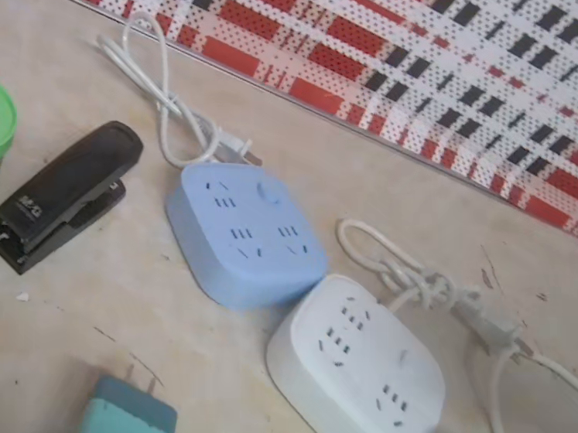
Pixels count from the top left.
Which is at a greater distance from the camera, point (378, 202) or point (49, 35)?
Point (378, 202).
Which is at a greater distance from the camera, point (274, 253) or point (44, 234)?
Point (274, 253).
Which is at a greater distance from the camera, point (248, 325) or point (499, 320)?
Point (499, 320).
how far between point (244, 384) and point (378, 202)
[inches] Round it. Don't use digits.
Eleven inches.
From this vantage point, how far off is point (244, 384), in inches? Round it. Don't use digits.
Twelve inches.
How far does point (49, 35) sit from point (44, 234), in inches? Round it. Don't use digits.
Nine inches.
